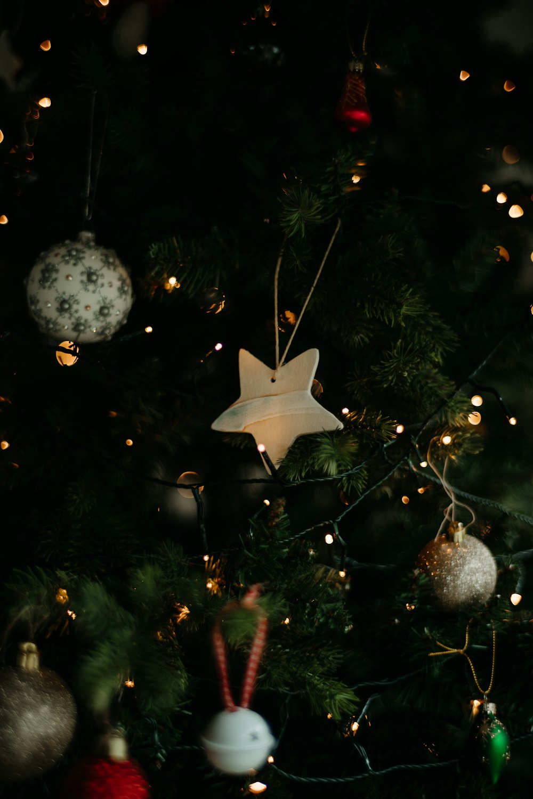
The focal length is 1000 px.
Looking at the gold glitter bauble at 459,571, how wide is it?
=> 0.059 m
Before the grasp: does the green glass ornament at 493,742 fit within a 0.04 m grip aperture?
=> yep
Please give distance of the red ornament hanging loop at 252,653 from the green glass ornament at 493,742.
=> 0.187 m
how long the red ornament hanging loop at 252,653 in real life
=> 0.079 m
Could you tell me how long the green glass ornament at 493,742 is in the real world?
=> 0.057 m
How much jaw opening does the red ornament hanging loop at 252,653 require?
=> 0.029 m
